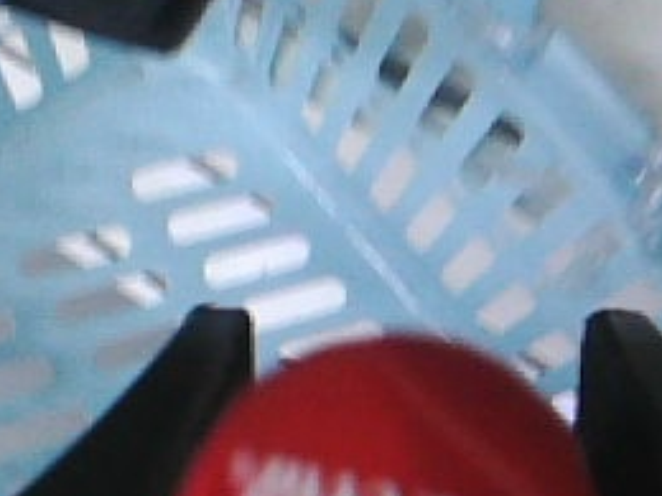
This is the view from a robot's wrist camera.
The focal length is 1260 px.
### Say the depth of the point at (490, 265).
0.357 m.

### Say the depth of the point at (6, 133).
0.395 m.

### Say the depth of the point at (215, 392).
0.101 m.

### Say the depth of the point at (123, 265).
0.398 m.

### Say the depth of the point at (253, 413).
0.093 m.

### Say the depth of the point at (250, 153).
0.400 m.

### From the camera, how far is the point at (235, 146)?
0.400 m.

